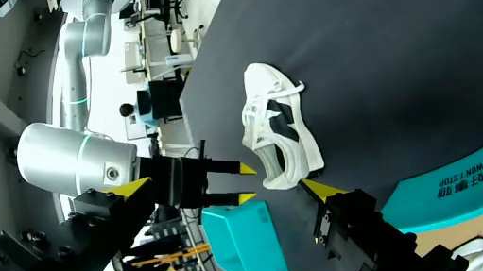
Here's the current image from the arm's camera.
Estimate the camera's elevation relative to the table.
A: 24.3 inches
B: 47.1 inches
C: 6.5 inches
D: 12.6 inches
D: 12.6 inches
